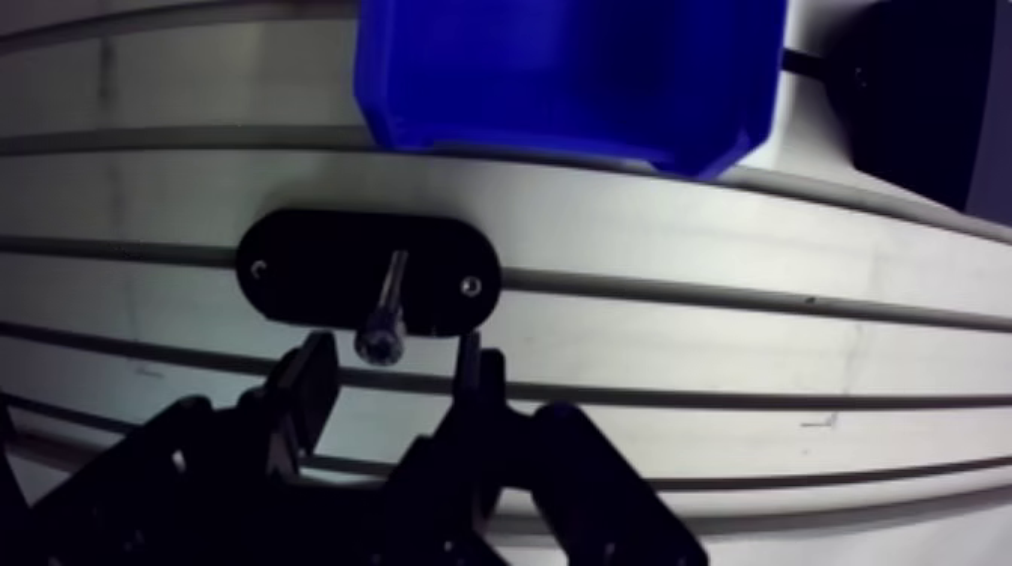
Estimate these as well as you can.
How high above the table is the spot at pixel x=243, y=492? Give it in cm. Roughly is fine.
about 13 centimetres
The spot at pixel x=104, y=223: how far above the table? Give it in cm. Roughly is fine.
about 0 centimetres
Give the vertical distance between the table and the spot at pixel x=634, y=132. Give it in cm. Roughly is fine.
about 3 centimetres
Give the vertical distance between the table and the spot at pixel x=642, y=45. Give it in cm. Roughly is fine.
about 0 centimetres
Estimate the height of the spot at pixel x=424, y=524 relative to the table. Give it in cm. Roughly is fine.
about 14 centimetres
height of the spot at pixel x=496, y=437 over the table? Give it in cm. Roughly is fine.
about 11 centimetres
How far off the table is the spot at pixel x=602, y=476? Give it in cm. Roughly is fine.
about 12 centimetres
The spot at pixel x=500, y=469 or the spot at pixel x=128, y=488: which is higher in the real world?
the spot at pixel x=128, y=488
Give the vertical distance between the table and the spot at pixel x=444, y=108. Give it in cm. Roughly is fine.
about 3 centimetres
